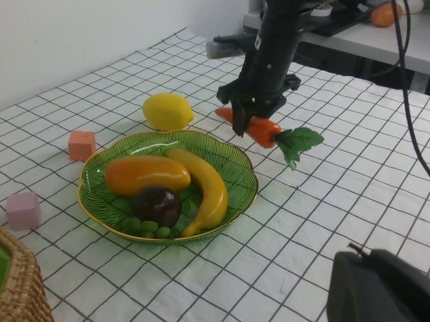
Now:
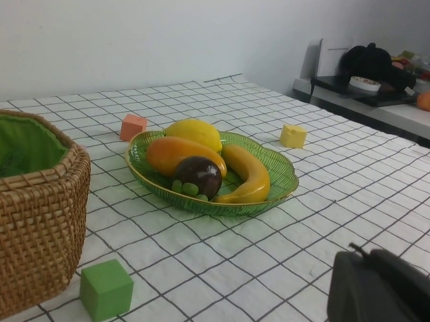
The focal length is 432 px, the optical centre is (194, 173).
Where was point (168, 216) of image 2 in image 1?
[135, 256]
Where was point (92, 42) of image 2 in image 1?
[16, 47]
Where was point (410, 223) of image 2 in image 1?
[372, 196]
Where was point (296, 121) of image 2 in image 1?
hidden
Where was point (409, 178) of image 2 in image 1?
[368, 133]
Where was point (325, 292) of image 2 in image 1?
[297, 311]
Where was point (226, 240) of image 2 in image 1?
[195, 271]
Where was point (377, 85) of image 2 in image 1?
[329, 9]
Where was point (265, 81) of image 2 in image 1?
[213, 29]
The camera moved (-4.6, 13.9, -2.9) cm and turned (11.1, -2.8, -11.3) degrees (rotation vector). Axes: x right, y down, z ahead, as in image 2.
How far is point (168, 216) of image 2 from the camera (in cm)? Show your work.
Match in image 1: (135, 256)
Lens distortion: small
Corrected for the turn = (135, 256) rotated by (-11.1, 2.8, 11.3) degrees = (129, 334)
Parallax in y = 334 - 216 = 118 px
Pixels from centre = 334 - 173 = 161 px
Depth = (focal length * move down - pixels from centre * move ahead) / parallax = (432 * 13.9 - 161 * (-2.9)) / 118 = (6004.8 - (-466.9)) / 118 = 6471.7 / 118 = 54.8 cm
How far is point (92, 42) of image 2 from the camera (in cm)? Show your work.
Match in image 1: (16, 47)
Lens distortion: small
Corrected for the turn = (16, 47) rotated by (-11.1, 2.8, 11.3) degrees = (65, 107)
Parallax in y = 107 - 42 = 65 px
Pixels from centre = 107 - 173 = -66 px
Depth = (focal length * move down - pixels from centre * move ahead) / parallax = (432 * 13.9 - (-66) * (-2.9)) / 65 = (6004.8 - 191.4) / 65 = 5813.4 / 65 = 89.4 cm
